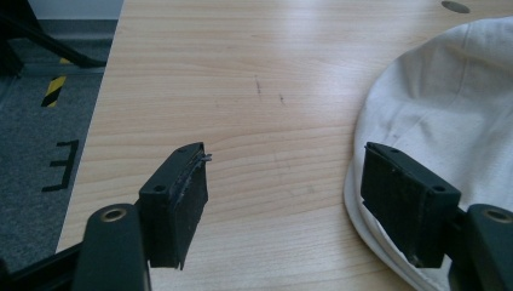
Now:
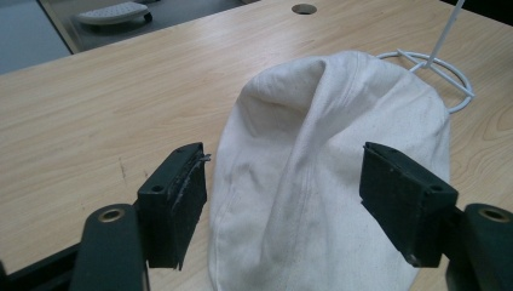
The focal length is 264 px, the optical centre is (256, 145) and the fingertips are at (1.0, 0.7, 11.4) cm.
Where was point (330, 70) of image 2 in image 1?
out of view
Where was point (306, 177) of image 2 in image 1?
out of view
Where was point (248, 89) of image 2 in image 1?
[449, 36]
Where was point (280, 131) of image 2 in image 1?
[459, 96]
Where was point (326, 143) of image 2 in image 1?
out of view
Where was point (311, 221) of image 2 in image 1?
out of view
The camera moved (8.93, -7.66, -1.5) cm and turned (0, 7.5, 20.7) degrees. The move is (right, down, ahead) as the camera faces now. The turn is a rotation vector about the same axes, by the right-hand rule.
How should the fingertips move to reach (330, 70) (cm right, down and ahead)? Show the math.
Same point in image 1: out of view, so can't triangulate
Depth ~ 18.4 cm
Right of the camera = (x - centre x) * depth / focal length = (330 - 256) * 18.4 / 264 = 5.2 cm
Down from the camera = (y - centre y) * depth / focal length = (70 - 145) * 18.4 / 264 = -5.2 cm
Offset = (right, down, depth) - fingertips = (5.2, -5.2, 18.4) - (1.0, 0.7, 11.4) = (4.2, -5.9, 7.0) cm
Between the fingers? no
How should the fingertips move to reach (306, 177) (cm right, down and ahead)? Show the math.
Same point in image 1: out of view, so can't triangulate
Depth ~ 17.5 cm
Right of the camera = (x - centre x) * depth / focal length = (306 - 256) * 17.5 / 264 = 3.3 cm
Down from the camera = (y - centre y) * depth / focal length = (177 - 145) * 17.5 / 264 = 2.1 cm
Offset = (right, down, depth) - fingertips = (3.3, 2.1, 17.5) - (1.0, 0.7, 11.4) = (2.3, 1.4, 6.1) cm
Between the fingers? no
